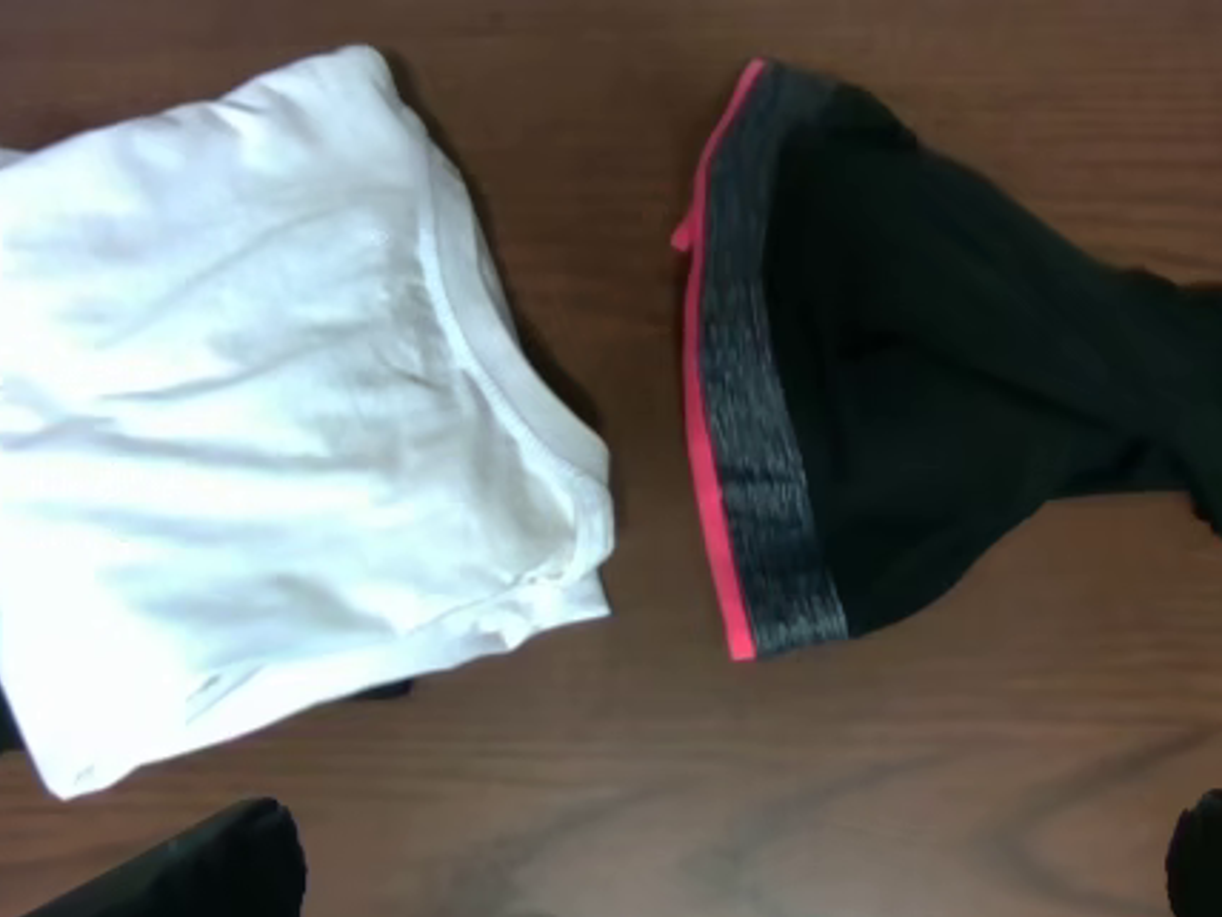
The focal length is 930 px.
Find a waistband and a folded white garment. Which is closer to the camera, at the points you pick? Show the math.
Waistband: at (749, 429), depth ~ 36.4 cm
Folded white garment: at (224, 429), depth ~ 30.1 cm
Depths: 30.1 < 36.4
Closer to the camera: folded white garment
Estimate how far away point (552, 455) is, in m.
0.344
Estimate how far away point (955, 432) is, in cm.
36.9
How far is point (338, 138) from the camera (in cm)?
35.4
